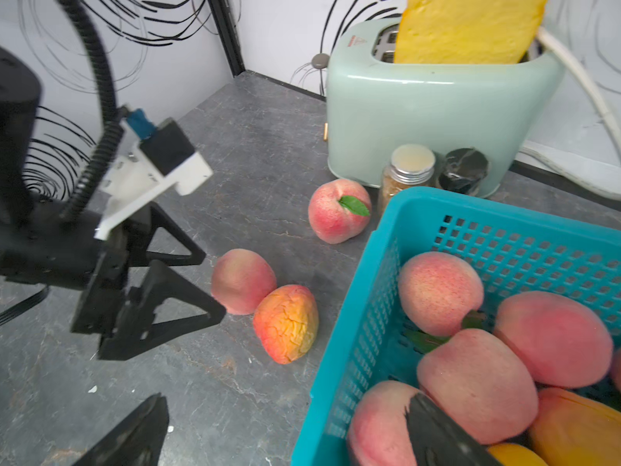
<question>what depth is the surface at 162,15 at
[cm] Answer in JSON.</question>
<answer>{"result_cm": 52.2}</answer>
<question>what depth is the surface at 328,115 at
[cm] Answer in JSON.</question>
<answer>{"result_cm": 34.2}</answer>
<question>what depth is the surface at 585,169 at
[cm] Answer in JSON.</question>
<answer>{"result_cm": 38.5}</answer>
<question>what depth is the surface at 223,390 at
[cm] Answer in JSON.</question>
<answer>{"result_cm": 28.3}</answer>
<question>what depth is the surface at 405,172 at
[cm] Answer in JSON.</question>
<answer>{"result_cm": 26.4}</answer>
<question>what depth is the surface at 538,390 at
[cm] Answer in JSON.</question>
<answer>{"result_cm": 23.2}</answer>
